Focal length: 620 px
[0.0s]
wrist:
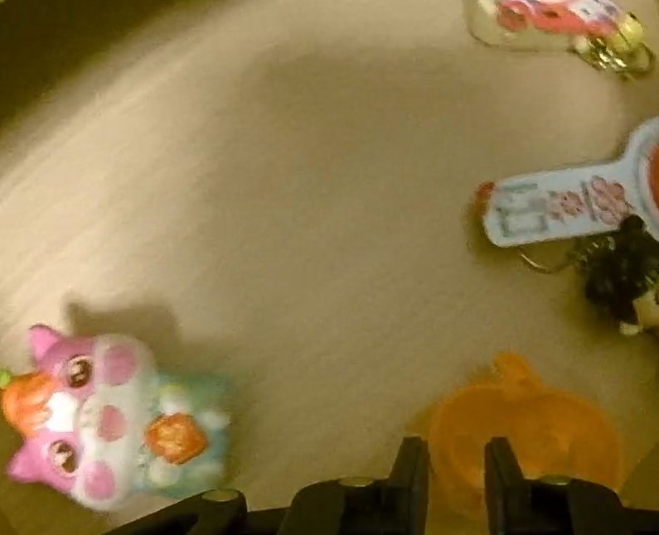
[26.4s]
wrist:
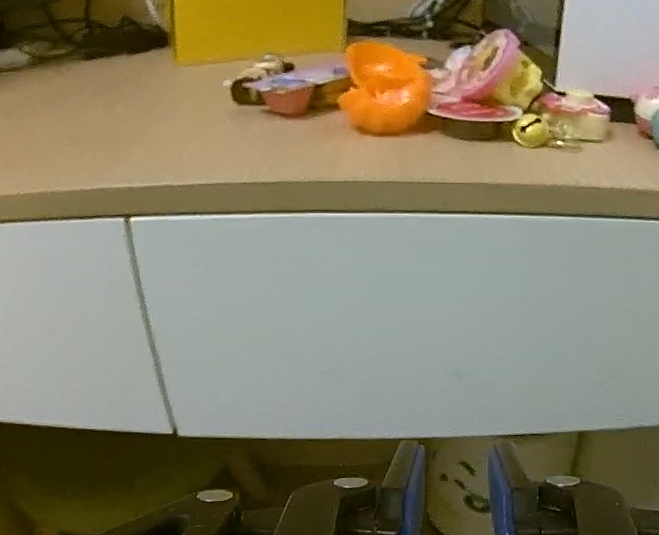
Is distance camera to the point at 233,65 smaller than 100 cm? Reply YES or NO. YES.
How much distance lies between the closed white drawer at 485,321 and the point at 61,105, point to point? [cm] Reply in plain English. The vector from the closed white drawer at 485,321 to the point at 61,105 has a length of 41.1 cm.
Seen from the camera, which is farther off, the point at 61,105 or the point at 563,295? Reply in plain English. Between the point at 61,105 and the point at 563,295, the greater distance from the camera belongs to the point at 61,105.
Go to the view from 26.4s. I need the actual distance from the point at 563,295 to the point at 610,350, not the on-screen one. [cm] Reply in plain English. The distance separating the point at 563,295 and the point at 610,350 is roughly 5.3 cm.
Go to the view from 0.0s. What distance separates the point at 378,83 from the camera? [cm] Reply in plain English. Relative to the camera, the point at 378,83 sits at a depth of 21.2 cm.
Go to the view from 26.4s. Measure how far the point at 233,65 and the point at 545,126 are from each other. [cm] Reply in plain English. Taking depth into account, the point at 233,65 and the point at 545,126 are 36.3 cm apart.
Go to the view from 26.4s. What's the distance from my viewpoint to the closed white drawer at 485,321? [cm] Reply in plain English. The closed white drawer at 485,321 appears at a camera distance of 33.7 cm.
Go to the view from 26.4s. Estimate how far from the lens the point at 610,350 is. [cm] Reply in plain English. From the lens, the point at 610,350 is about 34.0 cm away.
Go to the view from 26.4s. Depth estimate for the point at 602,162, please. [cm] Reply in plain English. Along the camera's viewing axis, the point at 602,162 is 33.2 cm out.
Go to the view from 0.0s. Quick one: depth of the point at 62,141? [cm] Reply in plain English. The camera is separated from the point at 62,141 by 20.1 cm.
